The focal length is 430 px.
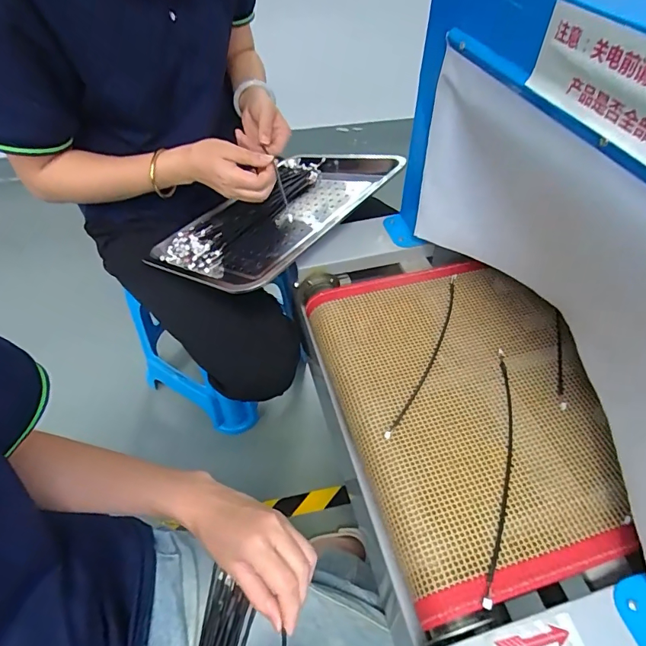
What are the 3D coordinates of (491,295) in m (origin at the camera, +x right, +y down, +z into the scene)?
(0.232, -0.038, 0.591)

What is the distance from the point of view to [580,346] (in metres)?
0.453

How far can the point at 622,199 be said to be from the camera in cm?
31.3

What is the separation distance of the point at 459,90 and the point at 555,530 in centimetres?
45.3

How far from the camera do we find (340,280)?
65.7 centimetres

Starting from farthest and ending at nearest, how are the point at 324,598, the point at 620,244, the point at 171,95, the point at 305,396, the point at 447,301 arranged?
1. the point at 305,396
2. the point at 171,95
3. the point at 447,301
4. the point at 324,598
5. the point at 620,244

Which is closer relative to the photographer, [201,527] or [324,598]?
[201,527]

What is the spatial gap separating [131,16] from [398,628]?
2.808 ft

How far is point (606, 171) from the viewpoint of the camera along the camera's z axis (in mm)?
313

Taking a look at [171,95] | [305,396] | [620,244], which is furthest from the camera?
[305,396]

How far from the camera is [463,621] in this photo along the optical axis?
35.1 cm

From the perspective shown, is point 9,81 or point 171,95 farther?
point 171,95

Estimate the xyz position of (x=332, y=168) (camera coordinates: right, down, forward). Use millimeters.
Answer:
(18, -293, 819)

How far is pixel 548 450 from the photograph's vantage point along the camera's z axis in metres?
0.452

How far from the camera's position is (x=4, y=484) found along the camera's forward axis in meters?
0.308

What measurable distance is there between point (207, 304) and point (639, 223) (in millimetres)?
539

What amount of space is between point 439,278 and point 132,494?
0.462m

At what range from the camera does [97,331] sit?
2.155 metres

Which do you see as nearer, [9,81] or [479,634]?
[479,634]

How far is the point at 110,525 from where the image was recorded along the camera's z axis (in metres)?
0.438

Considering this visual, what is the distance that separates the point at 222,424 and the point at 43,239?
1570 millimetres

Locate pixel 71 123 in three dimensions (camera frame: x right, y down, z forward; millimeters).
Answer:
(-340, -270, 581)

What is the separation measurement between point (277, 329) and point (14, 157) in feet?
1.453
